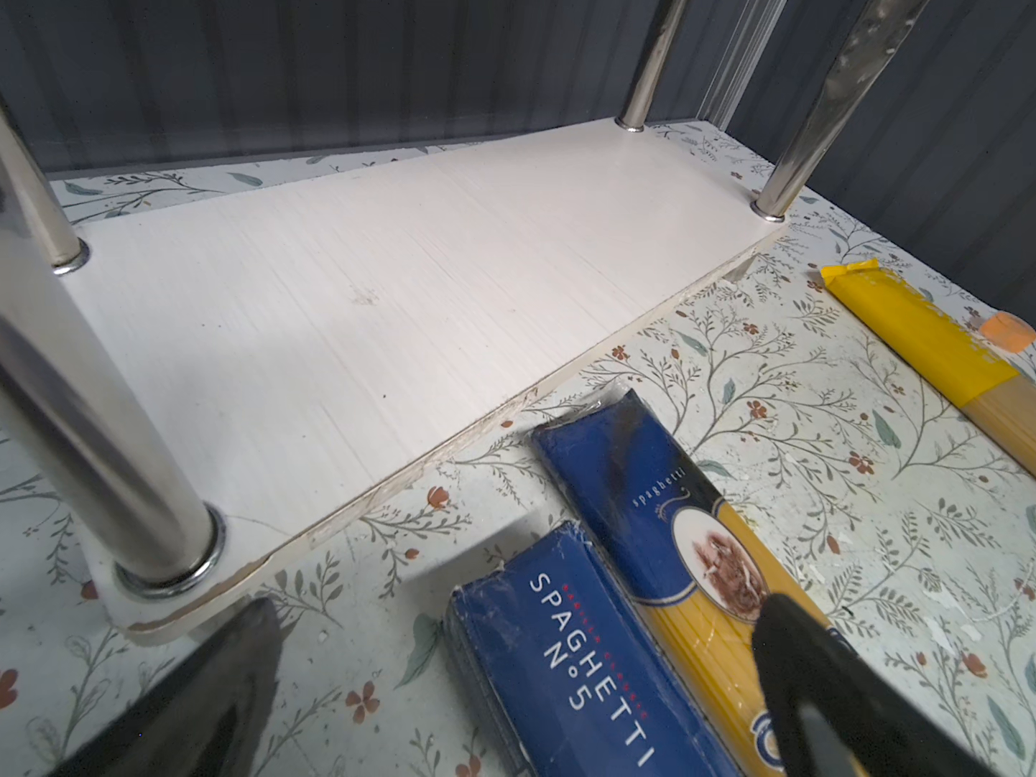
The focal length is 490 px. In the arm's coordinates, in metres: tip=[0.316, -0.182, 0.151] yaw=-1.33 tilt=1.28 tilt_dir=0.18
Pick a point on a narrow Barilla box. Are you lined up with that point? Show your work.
Narrow Barilla box: at (574, 662)
Going straight down, the gripper lands at: (449, 759)
Offset right in the picture ≈ 0.041 m
Offset up in the picture ≈ 0.022 m
Picture right, in the arm's axes = (cos(yaw), sin(yaw)) = (cos(-1.33), sin(-1.33)) = (0.238, -0.971)
Picture up, in the arm's axes = (-sin(yaw), cos(yaw)) = (0.971, 0.238)
Move = offset right * picture right + offset up * picture up = 0.041 * (0.238, -0.971) + 0.022 * (0.971, 0.238) = (0.031, -0.035) m
New position = tip + move = (0.316, -0.182) + (0.031, -0.035) = (0.347, -0.217) m
Distance to move = sqrt(0.031^2 + (-0.035)^2) = 0.047 m
Lined up (within 0.02 m)? 0.047 >= 0.02, so no
